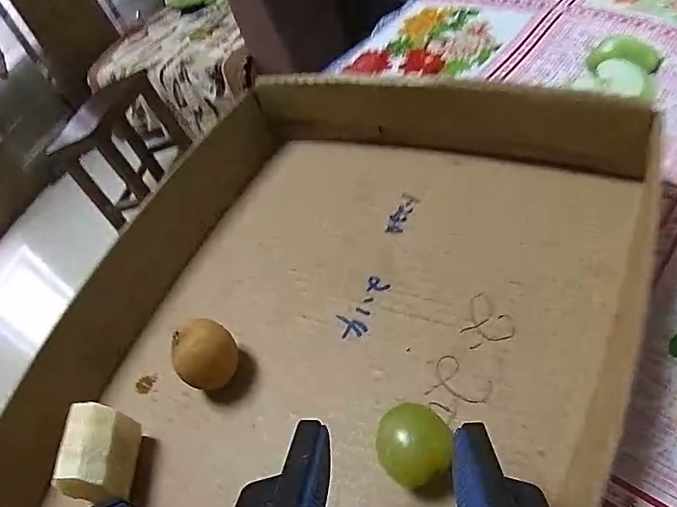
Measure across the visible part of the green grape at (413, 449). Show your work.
Physical size ≈ 2.5 cm
Edges: (408, 490), (420, 403)
Apparent size = sqrt((420 - 408)^2 + (490 - 403)^2) = 88 px
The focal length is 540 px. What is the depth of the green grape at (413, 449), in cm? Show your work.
Depth = focal length * physical size / apparent size = 540 * 2.5 / 88 = 15.3 cm
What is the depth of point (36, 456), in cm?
19.0
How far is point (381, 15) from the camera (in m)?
1.179
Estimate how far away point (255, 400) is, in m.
0.189
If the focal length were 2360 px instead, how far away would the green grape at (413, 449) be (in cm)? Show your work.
Depth = focal length * physical size / apparent size = 2360 * 2.5 / 88 = 67.0 cm
